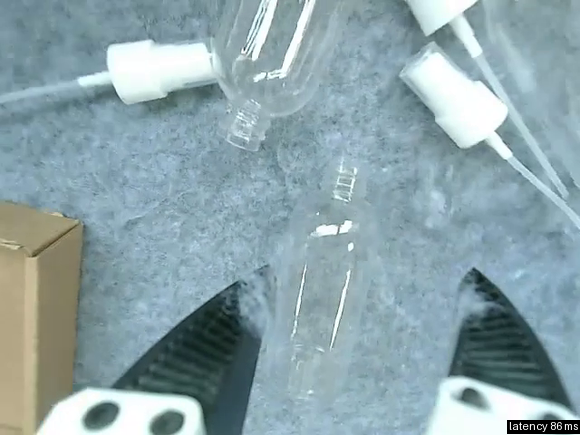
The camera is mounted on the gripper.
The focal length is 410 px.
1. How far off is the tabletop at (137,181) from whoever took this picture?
Around 19.5 cm
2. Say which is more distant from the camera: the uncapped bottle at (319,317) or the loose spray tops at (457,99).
The uncapped bottle
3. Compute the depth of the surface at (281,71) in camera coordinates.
Around 17.4 cm
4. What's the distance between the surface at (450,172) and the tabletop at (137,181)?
Around 14.7 cm
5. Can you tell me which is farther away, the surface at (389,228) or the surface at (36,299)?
The surface at (389,228)
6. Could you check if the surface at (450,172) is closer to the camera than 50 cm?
Yes
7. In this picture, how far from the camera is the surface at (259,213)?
Around 19.9 cm
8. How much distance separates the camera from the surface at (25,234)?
Around 17.6 cm
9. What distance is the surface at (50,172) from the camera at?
Around 19.5 cm
